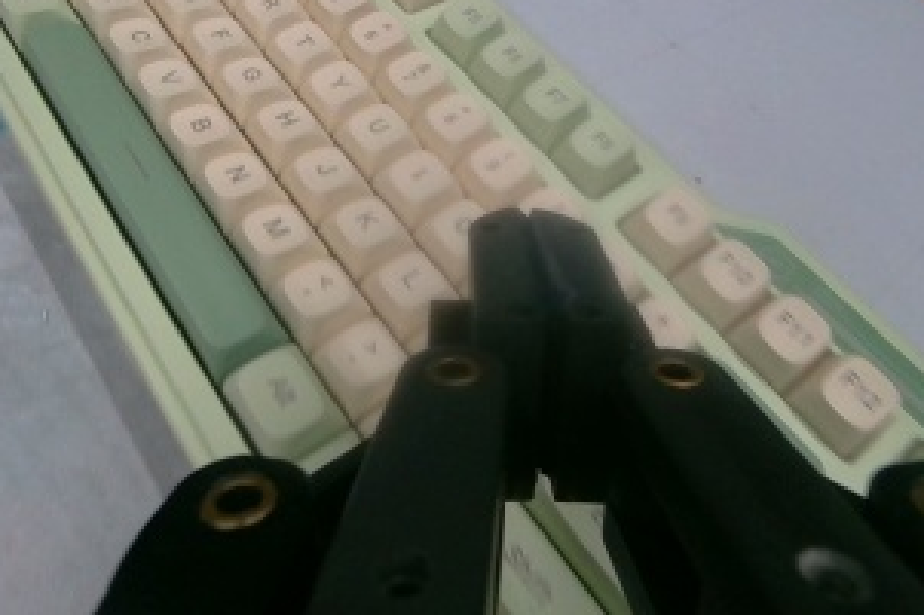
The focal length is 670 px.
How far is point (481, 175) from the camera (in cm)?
17.0
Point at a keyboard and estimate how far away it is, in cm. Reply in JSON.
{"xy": [283, 102], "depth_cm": 17.6}
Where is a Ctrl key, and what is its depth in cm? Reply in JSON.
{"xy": [289, 414], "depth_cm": 13.3}
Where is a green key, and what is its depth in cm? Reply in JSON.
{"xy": [224, 316], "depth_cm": 14.3}
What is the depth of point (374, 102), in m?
0.183
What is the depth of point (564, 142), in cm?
18.0
